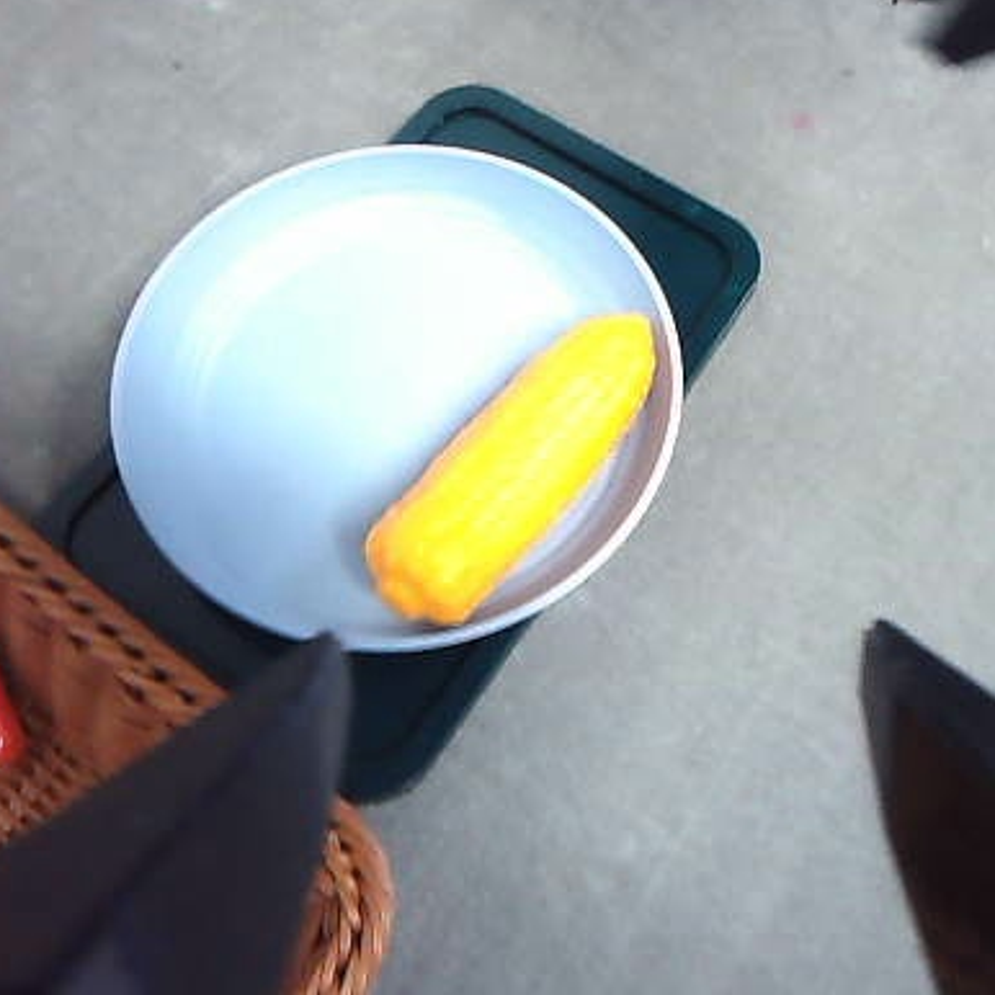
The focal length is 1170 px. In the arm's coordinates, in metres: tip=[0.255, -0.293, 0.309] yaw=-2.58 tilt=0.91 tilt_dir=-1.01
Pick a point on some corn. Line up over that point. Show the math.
Corn: pixel (498, 485)
Going straight down, the gripper lands at: (609, 957)
Gap right in the image: about -0.037 m
Gap up in the image: about 0.138 m
Image right, in the arm's axes = (cos(yaw), sin(yaw)) = (cos(-2.58), sin(-2.58)) = (-0.846, -0.533)
Image up, in the arm's axes = (-sin(yaw), cos(yaw)) = (0.533, -0.846)
Move = gap right * image right + gap up * image up = -0.037 * (-0.846, -0.533) + 0.138 * (0.533, -0.846) = (0.105, -0.097) m
Target = tip + move = (0.255, -0.293) + (0.105, -0.097) = (0.360, -0.390) m
Length of the move = sqrt(0.105^2 + (-0.097)^2) = 0.143 m
Lined up already (within 0.02 m)? 0.143 >= 0.02, so no
